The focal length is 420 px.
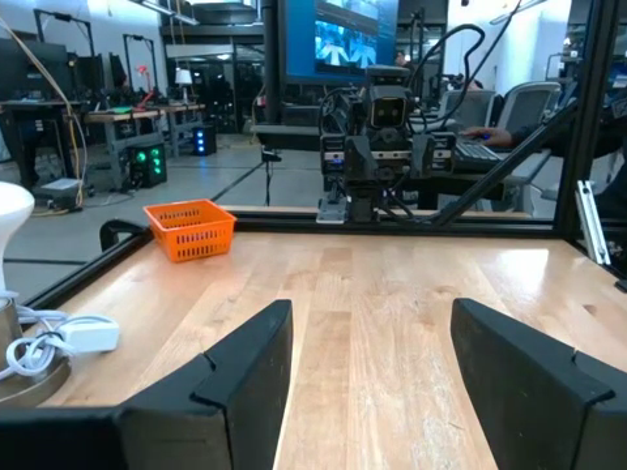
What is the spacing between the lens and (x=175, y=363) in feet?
1.33

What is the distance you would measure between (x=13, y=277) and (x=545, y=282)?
3043mm

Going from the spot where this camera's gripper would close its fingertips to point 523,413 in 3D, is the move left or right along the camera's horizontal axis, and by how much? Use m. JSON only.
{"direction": "right", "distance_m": 0.022}

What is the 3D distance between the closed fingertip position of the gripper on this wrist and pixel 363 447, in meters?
0.24

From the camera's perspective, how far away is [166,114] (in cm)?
511.7

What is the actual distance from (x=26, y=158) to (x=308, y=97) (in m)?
3.67

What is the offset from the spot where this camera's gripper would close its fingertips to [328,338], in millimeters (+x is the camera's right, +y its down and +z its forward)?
(1, 88, 333)

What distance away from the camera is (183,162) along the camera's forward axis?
5.46 meters

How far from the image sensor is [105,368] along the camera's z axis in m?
0.40

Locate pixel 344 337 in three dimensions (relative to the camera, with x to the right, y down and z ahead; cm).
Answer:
(3.3, 10.8, 44.5)

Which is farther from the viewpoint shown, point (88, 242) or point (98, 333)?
point (88, 242)

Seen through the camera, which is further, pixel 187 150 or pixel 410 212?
pixel 187 150

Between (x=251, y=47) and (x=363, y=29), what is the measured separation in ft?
13.48

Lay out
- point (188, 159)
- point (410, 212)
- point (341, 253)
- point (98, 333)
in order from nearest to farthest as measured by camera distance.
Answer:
point (98, 333) → point (341, 253) → point (410, 212) → point (188, 159)

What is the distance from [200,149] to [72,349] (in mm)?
5222

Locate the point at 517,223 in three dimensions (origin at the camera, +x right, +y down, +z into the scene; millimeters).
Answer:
(390, -21, 789)

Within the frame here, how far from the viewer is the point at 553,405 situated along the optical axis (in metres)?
0.06

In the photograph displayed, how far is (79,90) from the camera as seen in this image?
13.313ft

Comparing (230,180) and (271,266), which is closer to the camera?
(271,266)

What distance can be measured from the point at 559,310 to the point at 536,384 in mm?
505

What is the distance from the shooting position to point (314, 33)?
1207 mm

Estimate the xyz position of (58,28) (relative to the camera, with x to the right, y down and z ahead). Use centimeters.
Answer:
(-264.5, -214.8, 448.3)

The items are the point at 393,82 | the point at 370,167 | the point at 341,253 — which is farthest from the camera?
the point at 341,253

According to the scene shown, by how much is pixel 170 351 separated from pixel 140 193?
453.1 centimetres

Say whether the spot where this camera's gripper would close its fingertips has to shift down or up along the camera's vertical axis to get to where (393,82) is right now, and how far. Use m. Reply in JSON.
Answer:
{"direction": "up", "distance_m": 0.237}

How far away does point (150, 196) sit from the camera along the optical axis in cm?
431.8

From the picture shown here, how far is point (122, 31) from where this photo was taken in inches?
193.22
